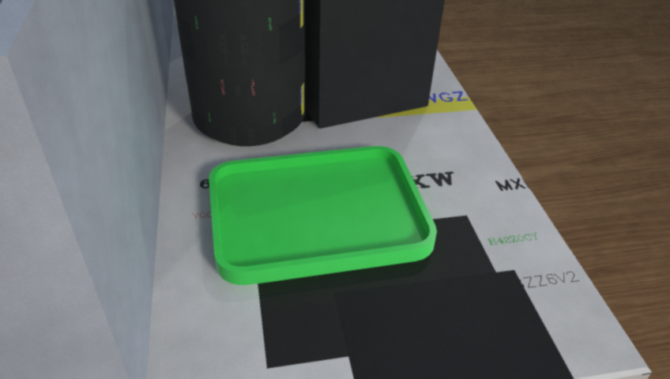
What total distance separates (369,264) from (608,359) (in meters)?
0.12

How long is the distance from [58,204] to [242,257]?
0.504ft

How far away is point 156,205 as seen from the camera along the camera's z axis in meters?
0.34

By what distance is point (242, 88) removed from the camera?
1.168 ft

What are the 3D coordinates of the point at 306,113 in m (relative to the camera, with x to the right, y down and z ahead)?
(-0.021, -0.056, 0.425)

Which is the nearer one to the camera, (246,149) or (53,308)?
(53,308)

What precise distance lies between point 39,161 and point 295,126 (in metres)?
0.25

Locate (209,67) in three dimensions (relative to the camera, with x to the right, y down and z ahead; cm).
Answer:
(-7.6, -7.4, 35.0)

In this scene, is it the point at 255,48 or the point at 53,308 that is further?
the point at 255,48

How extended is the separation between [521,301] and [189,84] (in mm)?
242

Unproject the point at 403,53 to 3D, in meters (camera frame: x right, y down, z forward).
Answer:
(0.047, -0.093, 0.396)

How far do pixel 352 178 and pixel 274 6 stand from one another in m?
0.11

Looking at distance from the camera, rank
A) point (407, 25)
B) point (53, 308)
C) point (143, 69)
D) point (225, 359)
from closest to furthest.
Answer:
point (53, 308) < point (225, 359) < point (143, 69) < point (407, 25)

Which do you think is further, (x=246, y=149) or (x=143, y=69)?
(x=246, y=149)

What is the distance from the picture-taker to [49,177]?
159 mm

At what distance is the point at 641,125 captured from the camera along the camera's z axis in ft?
6.54

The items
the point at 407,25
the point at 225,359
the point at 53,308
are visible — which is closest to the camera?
the point at 53,308

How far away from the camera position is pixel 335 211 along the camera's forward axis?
0.34 metres

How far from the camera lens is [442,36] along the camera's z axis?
2459 millimetres

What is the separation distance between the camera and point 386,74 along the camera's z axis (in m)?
0.40

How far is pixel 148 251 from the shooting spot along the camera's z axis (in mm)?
297

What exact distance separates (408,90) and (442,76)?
2.64 inches

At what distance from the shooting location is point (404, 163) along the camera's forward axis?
0.37 m
